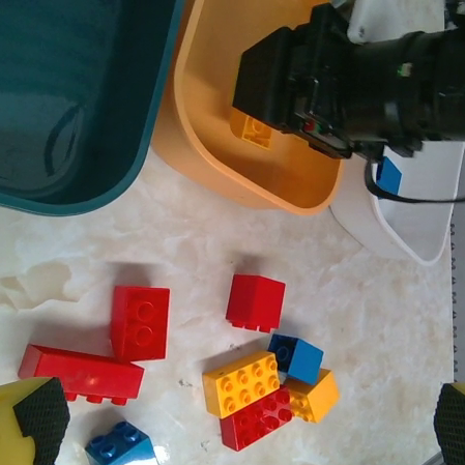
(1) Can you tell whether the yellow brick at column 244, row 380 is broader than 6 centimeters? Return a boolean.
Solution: false
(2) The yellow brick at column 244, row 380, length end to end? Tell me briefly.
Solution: Probably 6.5 centimeters.
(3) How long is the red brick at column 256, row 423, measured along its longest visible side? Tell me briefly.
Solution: It's about 6.7 centimeters long.
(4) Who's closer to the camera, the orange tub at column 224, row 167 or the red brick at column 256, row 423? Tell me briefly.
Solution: The orange tub sits closer.
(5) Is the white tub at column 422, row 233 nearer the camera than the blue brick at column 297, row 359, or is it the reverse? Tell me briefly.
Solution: The blue brick.
